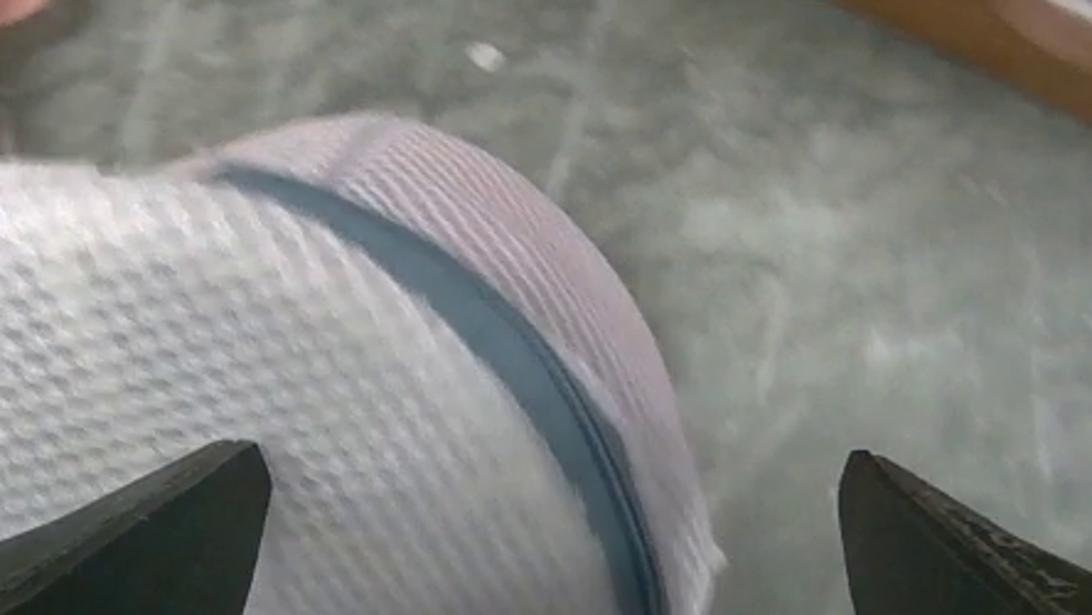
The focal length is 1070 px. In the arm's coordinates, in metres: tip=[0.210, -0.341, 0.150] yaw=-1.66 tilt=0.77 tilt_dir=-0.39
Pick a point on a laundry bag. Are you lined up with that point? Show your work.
Laundry bag: pixel (323, 296)
Where the gripper would land if lowered straight down: (549, 470)
Offset right in the picture ≈ -0.030 m
Offset up in the picture ≈ 0.025 m
Picture right, in the arm's axes = (cos(yaw), sin(yaw)) = (cos(-1.66), sin(-1.66)) = (-0.089, -0.996)
Picture up, in the arm's axes = (-sin(yaw), cos(yaw)) = (0.996, -0.089)
Move = offset right * picture right + offset up * picture up = -0.030 * (-0.089, -0.996) + 0.025 * (0.996, -0.089) = (0.028, 0.028) m
Goal = tip + move = (0.210, -0.341) + (0.028, 0.028) = (0.238, -0.313) m
Distance to move = sqrt(0.028^2 + 0.028^2) = 0.040 m
Lined up (within 0.02 m)? 0.040 >= 0.02, so no
